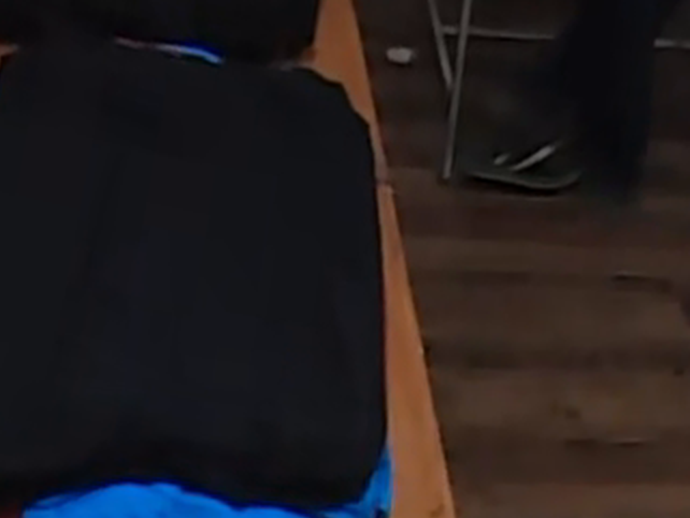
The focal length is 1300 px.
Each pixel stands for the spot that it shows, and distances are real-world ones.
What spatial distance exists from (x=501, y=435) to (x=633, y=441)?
0.758 ft

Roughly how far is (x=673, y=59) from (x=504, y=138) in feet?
1.687

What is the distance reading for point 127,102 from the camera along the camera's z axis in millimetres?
1156

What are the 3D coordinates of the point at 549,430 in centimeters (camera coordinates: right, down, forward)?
(32.8, 27.6, 207.0)

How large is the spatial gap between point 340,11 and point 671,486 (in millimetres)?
1072

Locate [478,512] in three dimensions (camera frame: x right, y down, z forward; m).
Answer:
(0.198, 0.376, 1.912)

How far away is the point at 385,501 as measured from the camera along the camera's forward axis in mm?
895

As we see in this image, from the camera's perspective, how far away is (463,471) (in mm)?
1949

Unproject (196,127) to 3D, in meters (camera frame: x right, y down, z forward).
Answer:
(-0.130, -0.115, 1.159)

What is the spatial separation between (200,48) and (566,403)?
43.88 inches

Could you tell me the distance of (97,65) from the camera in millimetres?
1203

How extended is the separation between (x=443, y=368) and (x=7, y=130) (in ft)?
3.839

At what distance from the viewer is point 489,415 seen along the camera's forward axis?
2059 mm

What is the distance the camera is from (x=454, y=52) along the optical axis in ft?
8.915

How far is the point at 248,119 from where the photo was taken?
117.2 centimetres

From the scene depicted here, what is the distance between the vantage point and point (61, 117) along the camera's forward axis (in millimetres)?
1120

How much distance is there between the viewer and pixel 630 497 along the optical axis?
1.994m

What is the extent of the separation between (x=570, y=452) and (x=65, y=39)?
114.5cm
